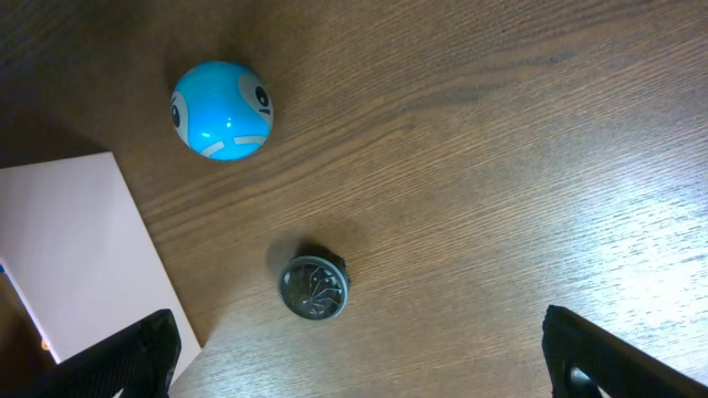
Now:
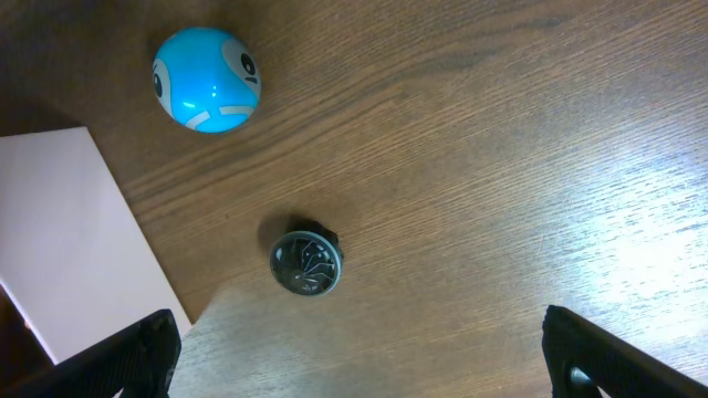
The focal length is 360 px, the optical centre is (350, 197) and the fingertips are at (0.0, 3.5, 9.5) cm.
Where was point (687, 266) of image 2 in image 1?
[693, 297]
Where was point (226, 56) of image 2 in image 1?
[241, 90]
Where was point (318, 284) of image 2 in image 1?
[324, 309]
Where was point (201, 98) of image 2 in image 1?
[217, 128]
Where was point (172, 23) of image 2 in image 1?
[189, 56]
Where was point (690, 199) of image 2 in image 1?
[694, 230]
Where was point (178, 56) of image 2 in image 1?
[196, 90]
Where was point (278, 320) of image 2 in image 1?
[284, 343]
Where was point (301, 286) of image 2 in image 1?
[308, 311]
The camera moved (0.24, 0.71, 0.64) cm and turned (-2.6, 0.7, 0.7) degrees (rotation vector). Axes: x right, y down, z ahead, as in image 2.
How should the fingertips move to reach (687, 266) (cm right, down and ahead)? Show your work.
Same point in image 1: (693, 297)
Lens distortion: small
Without the rotation = (693, 297) rotated by (2.6, -0.7, -0.7) degrees = (682, 275)
Disparity in y = 275 − 266 = 9 px, too small to triangulate
Depth by eye ≈ 23.7 cm
Right of the camera ≈ 22.4 cm
Down from the camera ≈ 4.6 cm
Offset = (right, down, depth) − fingertips = (22.4, 4.6, 23.7) − (0.0, 3.5, 9.5) = (22.4, 1.1, 14.2) cm
If I closed now, would that point be between the fingertips? no
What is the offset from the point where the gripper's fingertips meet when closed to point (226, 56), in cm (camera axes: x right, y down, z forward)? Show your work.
Same point in image 1: (241, 90)
Lens distortion: small
Without the rotation = (241, 90) rotated by (2.6, -0.7, -0.7) degrees = (233, 73)
Disparity in y = 73 − 56 = 17 px
Pixels from centre = 73 − 197 = -124 px
Depth = (focal length × move down − pixels from centre × move ahead) / disparity = (360 × 0.71 − (-124) × 0.64) / 17 = (255.6 − (-79.36)) / 17 = 334.96 / 17 = 19.7 cm
Right of the camera = (x − centre x) × depth / focal length = (226 − 350) × 19.7 / 360 = -6.8 cm
Down from the camera = (y − centre y) × depth / focal length = (56 − 197) × 19.7 / 360 = -7.7 cm
Offset = (right, down, depth) − fingertips = (-6.8, -7.7, 19.7) − (0.0, 3.5, 9.5) = (-6.8, -11.2, 10.2) cm
If I closed now, would that point be between the fingertips? no
